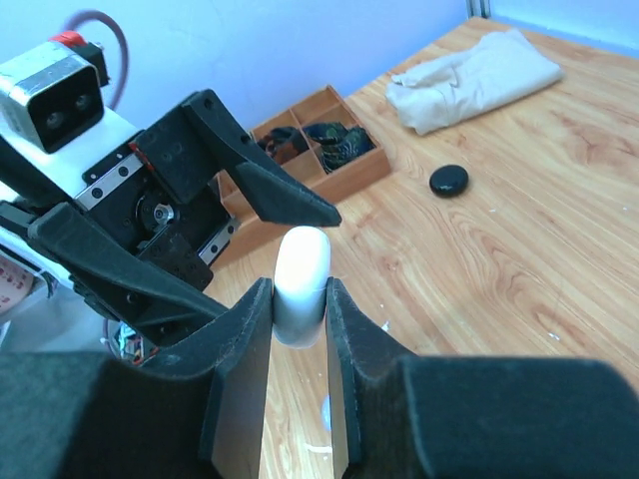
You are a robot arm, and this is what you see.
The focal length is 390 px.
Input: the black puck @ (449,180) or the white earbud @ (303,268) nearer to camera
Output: the white earbud
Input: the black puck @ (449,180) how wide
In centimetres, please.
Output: 4.8 centimetres
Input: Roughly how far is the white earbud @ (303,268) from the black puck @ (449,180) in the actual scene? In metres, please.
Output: 0.407 metres
